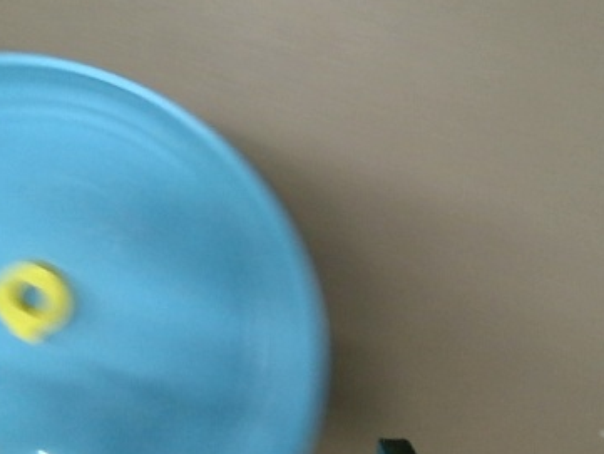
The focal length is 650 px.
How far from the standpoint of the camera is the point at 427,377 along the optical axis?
248 millimetres

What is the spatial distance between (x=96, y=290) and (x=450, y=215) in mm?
128

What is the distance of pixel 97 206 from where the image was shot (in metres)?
0.215

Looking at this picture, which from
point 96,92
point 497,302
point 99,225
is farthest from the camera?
point 497,302

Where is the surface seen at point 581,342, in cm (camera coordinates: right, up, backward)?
(10.1, -4.2, -25.1)

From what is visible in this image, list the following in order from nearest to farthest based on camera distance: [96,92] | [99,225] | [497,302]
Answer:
[96,92] < [99,225] < [497,302]

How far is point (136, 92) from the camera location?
19.1 cm

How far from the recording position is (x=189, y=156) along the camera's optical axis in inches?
8.13

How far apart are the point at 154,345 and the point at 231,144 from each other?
7.6cm

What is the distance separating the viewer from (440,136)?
230 millimetres

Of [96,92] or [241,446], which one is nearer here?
[96,92]

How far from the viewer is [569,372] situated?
25.3cm

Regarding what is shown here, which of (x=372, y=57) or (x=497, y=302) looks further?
(x=497, y=302)

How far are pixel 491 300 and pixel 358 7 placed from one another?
0.114 m

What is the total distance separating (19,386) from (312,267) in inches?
4.50

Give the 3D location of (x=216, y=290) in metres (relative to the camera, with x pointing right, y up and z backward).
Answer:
(-0.030, -0.022, -0.223)

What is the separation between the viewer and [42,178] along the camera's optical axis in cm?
21.1

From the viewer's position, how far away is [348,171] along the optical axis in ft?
0.751

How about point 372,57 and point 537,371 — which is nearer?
point 372,57

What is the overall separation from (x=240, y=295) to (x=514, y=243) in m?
0.100

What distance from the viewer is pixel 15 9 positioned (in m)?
0.206

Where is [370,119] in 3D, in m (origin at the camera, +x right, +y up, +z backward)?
(0.023, 0.037, -0.226)
